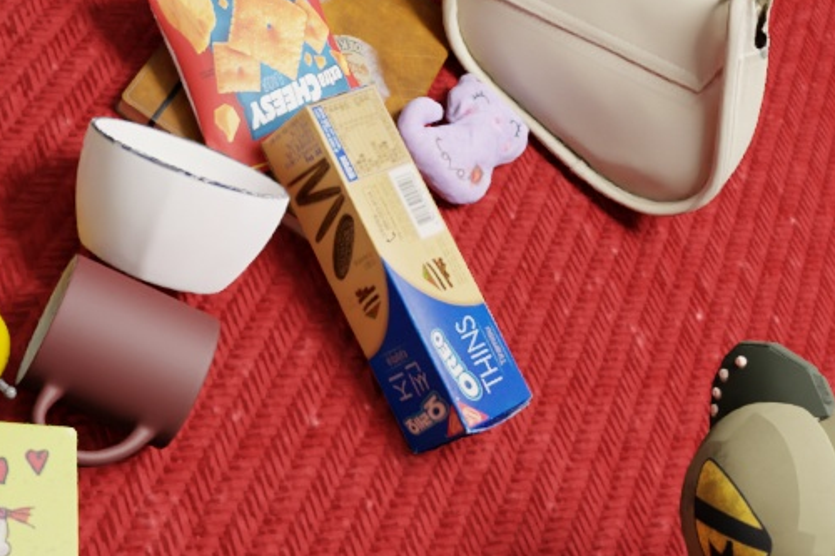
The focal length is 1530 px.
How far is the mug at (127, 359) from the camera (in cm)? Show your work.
Edge pixels: (161, 291), (79, 464)
Physical span ≈ 9.7 cm
Span in pixels = √((161 − 79)² + (464 − 291)²) = 191 px
Depth = focal length × physical span / span in pixels = 1530 × 9.7 / 191 = 77.7 cm
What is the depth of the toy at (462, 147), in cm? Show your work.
Edge pixels: (405, 105), (488, 188)
Physical span ≈ 7.7 cm
Span in pixels = √((488 − 405)² + (188 − 105)²) = 117 px
Depth = focal length × physical span / span in pixels = 1530 × 7.7 / 117 = 100.7 cm
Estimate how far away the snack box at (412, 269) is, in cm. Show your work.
Edge pixels: (312, 104), (477, 432)
Physical span ≈ 21.2 cm
Span in pixels = √((477 − 312)² + (432 − 104)²) = 367 px
Depth = focal length × physical span / span in pixels = 1530 × 21.2 / 367 = 88.4 cm
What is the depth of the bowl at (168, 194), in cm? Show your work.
Edge pixels: (77, 164), (272, 238)
Physical span ≈ 11.4 cm
Span in pixels = √((272 − 77)² + (238 − 164)²) = 209 px
Depth = focal length × physical span / span in pixels = 1530 × 11.4 / 209 = 83.5 cm
